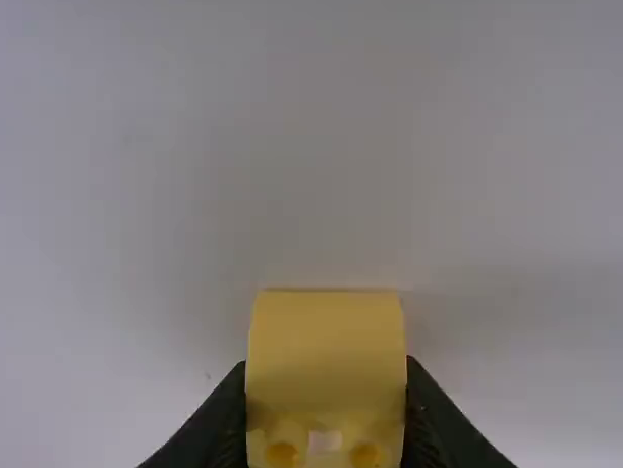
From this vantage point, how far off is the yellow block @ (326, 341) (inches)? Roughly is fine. 3 in
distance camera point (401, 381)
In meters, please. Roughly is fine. 0.08 m
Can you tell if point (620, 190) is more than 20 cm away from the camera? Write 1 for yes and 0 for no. 0
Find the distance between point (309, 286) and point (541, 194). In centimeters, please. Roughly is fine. 5 cm
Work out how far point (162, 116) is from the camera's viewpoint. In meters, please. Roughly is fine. 0.07 m
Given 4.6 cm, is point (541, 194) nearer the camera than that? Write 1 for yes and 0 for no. 0
